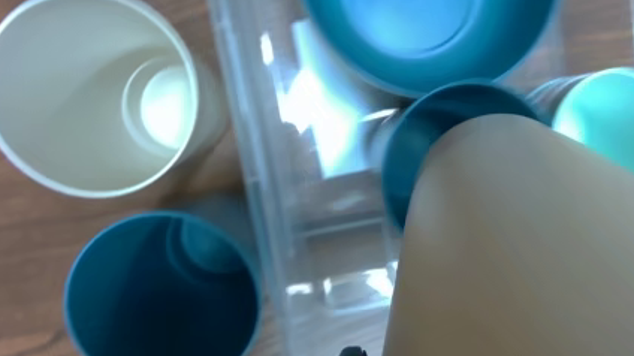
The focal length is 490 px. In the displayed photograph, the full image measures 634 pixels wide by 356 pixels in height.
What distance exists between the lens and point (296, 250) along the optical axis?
406 mm

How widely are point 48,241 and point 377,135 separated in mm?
269

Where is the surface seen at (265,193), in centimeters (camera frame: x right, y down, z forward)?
(-2.8, 0.9, 27.6)

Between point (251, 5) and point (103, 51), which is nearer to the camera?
point (103, 51)

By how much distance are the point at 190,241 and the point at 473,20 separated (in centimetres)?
27.6

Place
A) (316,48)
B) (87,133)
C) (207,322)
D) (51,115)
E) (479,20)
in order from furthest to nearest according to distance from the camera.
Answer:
1. (316,48)
2. (479,20)
3. (207,322)
4. (87,133)
5. (51,115)

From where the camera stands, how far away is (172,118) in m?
0.394

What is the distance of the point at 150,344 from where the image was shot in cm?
27.9

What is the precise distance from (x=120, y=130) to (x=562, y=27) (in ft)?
1.167

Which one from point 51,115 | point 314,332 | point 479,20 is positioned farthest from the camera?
point 314,332

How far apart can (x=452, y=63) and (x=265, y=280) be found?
8.08 inches

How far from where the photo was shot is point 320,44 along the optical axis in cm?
38.6

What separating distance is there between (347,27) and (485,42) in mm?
99

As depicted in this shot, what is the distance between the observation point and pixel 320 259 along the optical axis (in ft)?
1.334

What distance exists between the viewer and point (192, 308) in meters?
0.340

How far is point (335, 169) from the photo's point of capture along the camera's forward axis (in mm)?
397

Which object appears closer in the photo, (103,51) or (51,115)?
(51,115)

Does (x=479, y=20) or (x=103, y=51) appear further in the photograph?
(x=479, y=20)

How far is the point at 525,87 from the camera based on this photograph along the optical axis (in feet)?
1.295

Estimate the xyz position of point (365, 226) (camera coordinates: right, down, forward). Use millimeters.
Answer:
(41, 41, 404)

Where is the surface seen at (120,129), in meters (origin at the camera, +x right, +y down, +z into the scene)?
(-0.134, -0.033, 0.356)

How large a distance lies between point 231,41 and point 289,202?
0.170 m

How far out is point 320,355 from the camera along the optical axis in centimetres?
41.6
